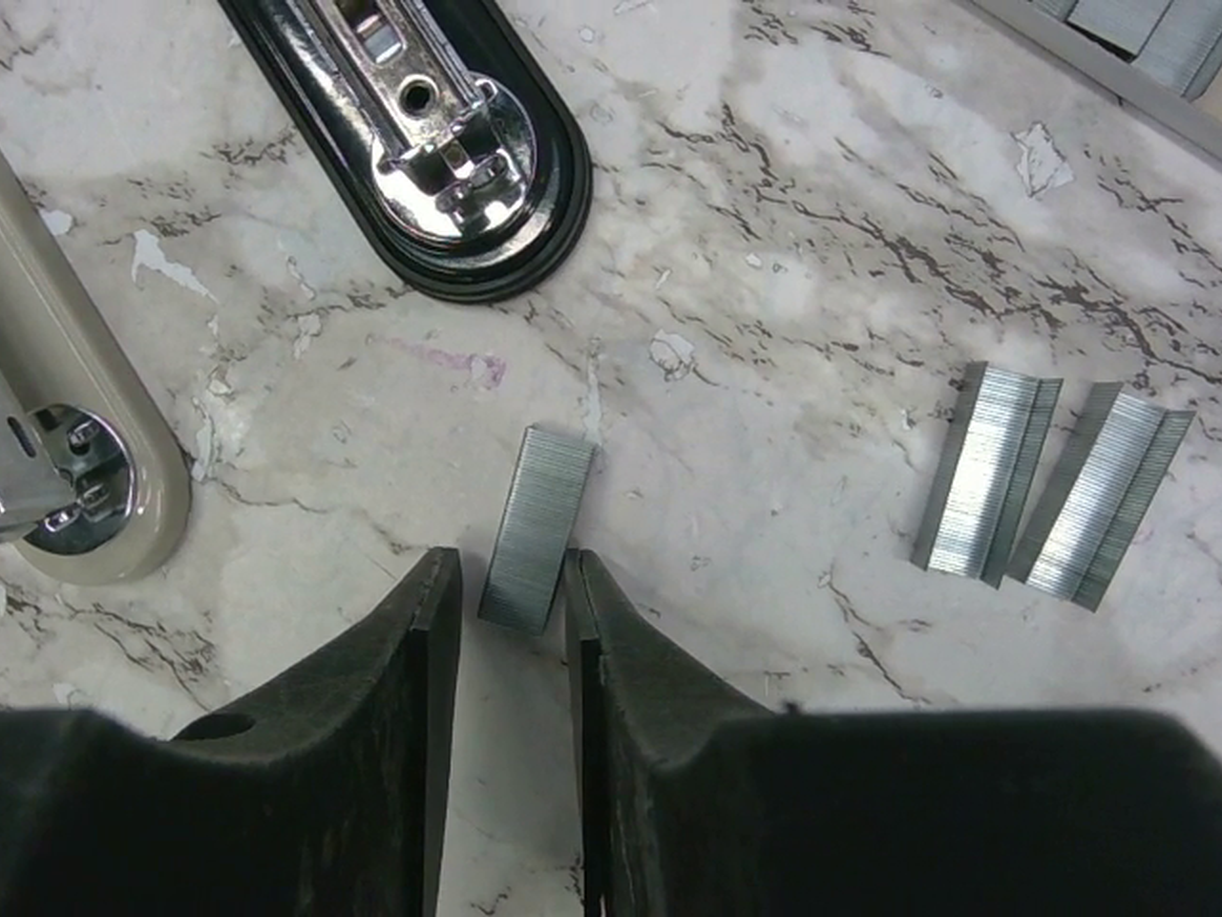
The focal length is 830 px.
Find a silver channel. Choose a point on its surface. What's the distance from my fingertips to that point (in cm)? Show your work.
Where the fingertips would meet: at (516, 568), depth ≈ 14.9 cm
Silver channel: at (1003, 402), depth ≈ 13.9 cm
Ahead = object depth - fingertip depth = 13.9 - 14.9 = -1.0 cm
Right of the fingertips ≈ 8.3 cm
Down from the fingertips ≈ -2.9 cm
Distance = sqrt(ahead^2 + right^2 + down^2) = sqrt((-1.0)^2 + 8.3^2 + (-2.9)^2) = 8.8 cm
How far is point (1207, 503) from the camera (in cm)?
13.9
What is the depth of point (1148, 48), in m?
0.128
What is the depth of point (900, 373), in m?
0.143
